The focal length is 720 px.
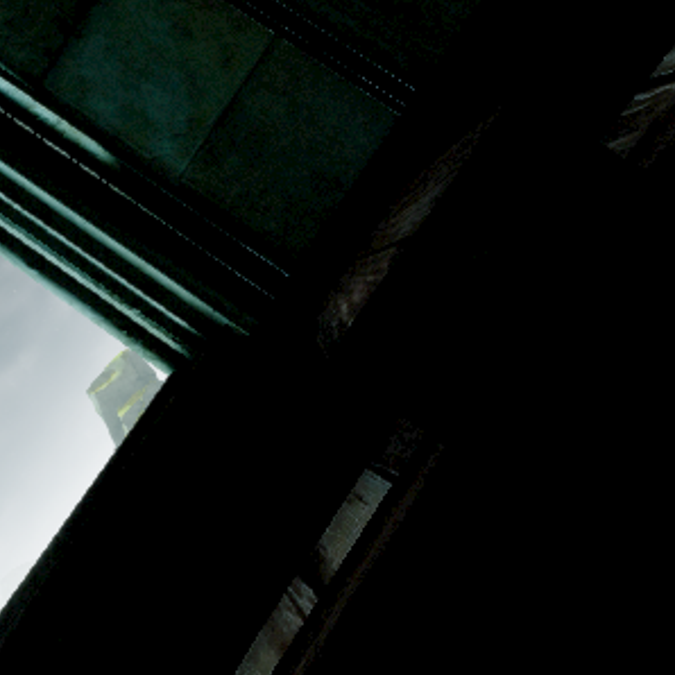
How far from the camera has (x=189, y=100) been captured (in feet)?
5.27

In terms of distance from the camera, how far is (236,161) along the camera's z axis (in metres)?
1.63

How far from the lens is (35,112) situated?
1720 millimetres

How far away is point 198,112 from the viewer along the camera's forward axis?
5.28 ft

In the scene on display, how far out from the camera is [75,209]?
1.93m

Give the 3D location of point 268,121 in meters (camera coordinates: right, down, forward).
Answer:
(-0.17, -0.50, 1.62)

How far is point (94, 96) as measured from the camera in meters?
1.59

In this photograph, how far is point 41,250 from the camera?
201cm

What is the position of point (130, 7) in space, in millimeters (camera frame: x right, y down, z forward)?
(-486, -769, 1579)

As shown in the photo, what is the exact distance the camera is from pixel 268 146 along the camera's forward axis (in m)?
1.63

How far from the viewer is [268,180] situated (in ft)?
5.36
